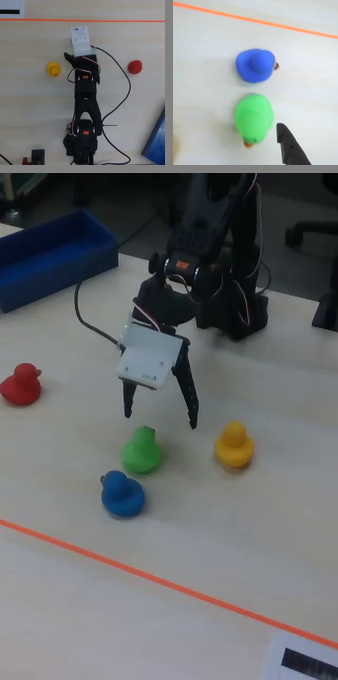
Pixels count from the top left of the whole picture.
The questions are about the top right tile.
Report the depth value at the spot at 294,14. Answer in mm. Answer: roughly 217 mm
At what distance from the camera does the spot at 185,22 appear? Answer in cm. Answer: roughly 18.7 cm
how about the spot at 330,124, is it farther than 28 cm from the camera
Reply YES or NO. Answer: NO
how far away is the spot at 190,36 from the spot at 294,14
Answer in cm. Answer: roughly 17.5 cm
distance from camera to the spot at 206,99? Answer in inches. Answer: roughly 6.8 in
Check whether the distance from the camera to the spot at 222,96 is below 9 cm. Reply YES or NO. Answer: NO
